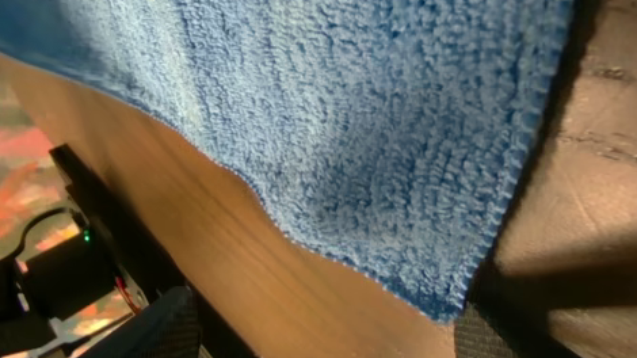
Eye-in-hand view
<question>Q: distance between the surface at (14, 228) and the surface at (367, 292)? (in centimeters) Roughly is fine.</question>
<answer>129 centimeters</answer>
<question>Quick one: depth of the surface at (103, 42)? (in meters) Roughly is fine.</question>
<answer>0.19 meters</answer>
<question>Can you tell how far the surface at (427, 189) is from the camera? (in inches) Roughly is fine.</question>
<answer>3 inches</answer>
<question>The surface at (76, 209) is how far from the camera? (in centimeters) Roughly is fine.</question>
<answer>44 centimeters</answer>
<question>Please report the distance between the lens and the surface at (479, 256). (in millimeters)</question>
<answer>84 millimeters</answer>
